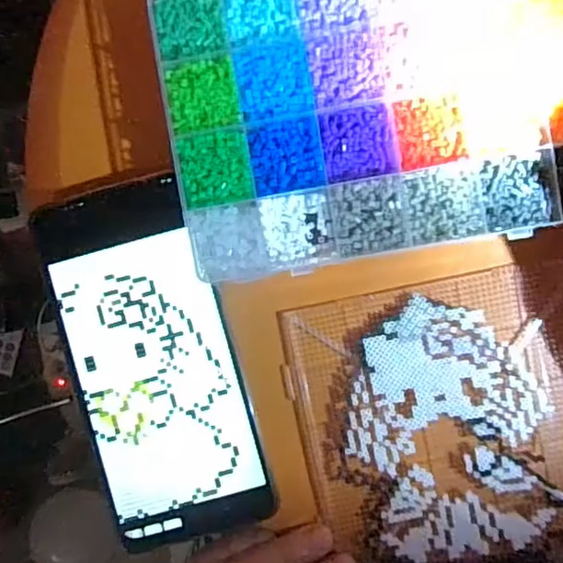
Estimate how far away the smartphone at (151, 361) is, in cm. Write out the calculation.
Edge pixels: (101, 187), (201, 535)
True span across the view ≈ 16.6 cm
Span in pixels = sqrt((201 - 101)^2 + (535 - 187)^2) = 362 px
Focal length ≈ 570 px
Depth = focal length * true span / span in pixels = 570 * 16.6 / 362 = 26.1 cm
